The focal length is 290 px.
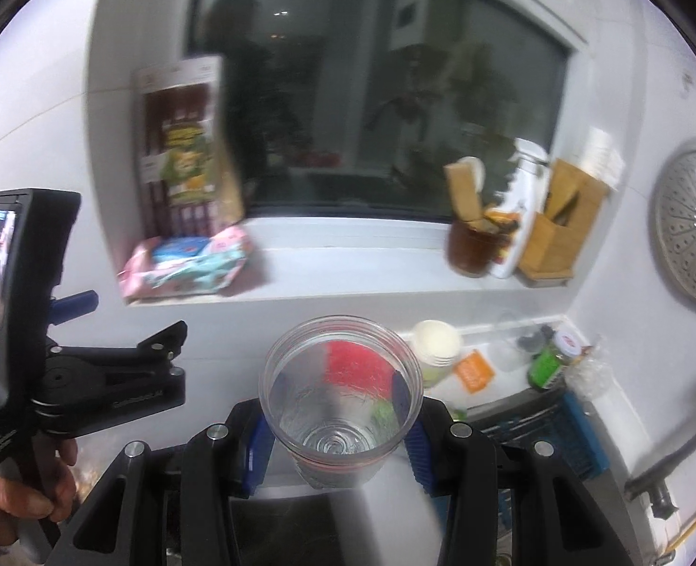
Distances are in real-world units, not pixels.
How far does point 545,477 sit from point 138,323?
45.8cm

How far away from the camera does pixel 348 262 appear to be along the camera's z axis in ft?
1.520

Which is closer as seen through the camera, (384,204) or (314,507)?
(384,204)

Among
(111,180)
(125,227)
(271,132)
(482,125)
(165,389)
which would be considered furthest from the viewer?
(482,125)

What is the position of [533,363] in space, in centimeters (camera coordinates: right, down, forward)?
(35.1, 14.5, 45.0)

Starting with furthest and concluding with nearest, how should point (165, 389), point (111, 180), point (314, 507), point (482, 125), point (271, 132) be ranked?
1. point (314, 507)
2. point (482, 125)
3. point (271, 132)
4. point (111, 180)
5. point (165, 389)

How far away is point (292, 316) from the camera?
397mm

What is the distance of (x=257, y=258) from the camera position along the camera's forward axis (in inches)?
17.28

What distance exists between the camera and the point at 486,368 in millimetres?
427

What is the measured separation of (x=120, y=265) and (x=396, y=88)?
488 mm

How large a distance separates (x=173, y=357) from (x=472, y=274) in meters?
0.460

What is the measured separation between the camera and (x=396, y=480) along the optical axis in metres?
0.299

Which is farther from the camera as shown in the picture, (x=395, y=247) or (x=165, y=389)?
(x=395, y=247)

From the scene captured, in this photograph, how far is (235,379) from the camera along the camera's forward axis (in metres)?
0.451

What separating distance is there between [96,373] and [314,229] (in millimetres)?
408

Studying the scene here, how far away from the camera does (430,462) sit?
0.067m

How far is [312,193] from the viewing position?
47.3cm

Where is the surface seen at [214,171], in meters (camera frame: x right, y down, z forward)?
(-0.187, -0.161, 0.360)

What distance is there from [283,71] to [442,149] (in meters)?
0.303

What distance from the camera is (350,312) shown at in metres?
0.418

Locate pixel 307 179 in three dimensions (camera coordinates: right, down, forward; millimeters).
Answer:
(-66, -172, 456)

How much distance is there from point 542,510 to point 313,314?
37.6 centimetres
